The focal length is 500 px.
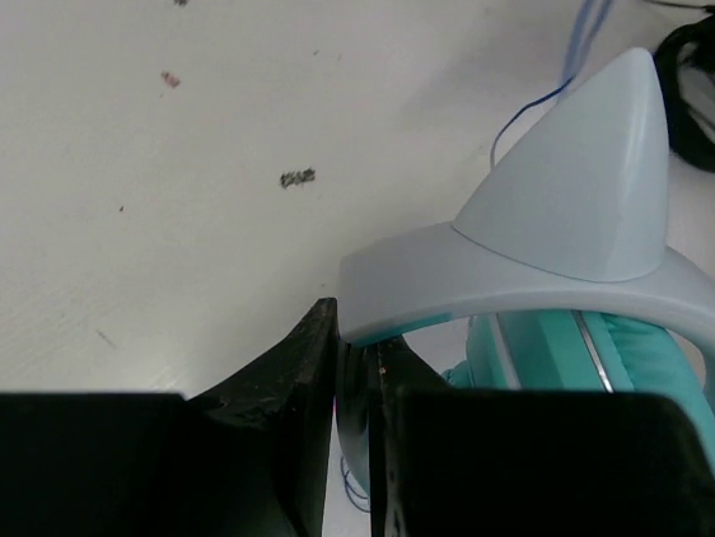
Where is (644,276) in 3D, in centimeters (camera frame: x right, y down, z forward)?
(6.2, 0.2, 10.5)

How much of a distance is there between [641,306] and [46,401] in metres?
0.11

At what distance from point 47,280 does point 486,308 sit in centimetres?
31.8

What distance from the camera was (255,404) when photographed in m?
0.08

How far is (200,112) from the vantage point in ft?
1.23

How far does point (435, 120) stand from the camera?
430 mm

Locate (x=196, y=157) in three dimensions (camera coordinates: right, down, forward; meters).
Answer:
(-0.118, -0.082, 0.368)

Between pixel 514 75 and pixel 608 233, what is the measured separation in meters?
0.42

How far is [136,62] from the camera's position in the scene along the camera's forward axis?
37.0cm

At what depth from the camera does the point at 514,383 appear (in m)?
0.13

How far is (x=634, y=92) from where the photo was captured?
0.308ft

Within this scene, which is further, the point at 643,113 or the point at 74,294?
the point at 74,294

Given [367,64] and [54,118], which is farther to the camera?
[367,64]

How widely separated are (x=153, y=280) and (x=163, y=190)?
6.5cm

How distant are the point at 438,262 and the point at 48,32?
0.38 m

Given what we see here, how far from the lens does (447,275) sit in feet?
0.36

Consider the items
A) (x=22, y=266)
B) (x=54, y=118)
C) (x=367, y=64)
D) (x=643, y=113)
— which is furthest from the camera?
(x=367, y=64)

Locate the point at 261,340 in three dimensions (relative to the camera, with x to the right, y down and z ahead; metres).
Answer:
(-0.067, 0.051, 0.356)

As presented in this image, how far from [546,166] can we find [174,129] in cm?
32.7

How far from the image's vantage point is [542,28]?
48.6cm

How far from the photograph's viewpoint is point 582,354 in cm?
11.5

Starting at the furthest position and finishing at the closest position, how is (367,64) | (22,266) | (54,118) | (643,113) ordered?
(367,64), (54,118), (22,266), (643,113)

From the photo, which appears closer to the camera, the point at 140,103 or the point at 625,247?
the point at 625,247
